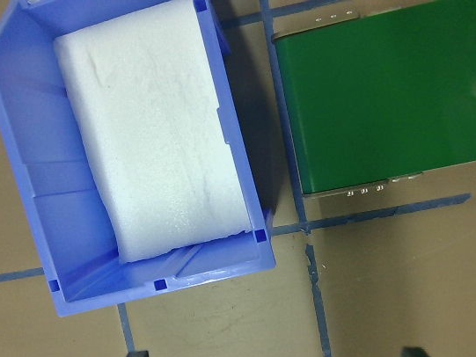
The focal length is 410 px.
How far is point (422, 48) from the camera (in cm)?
36.9
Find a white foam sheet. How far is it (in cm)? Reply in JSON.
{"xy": [136, 74], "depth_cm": 43.6}
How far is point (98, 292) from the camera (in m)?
0.37
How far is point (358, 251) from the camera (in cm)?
46.9
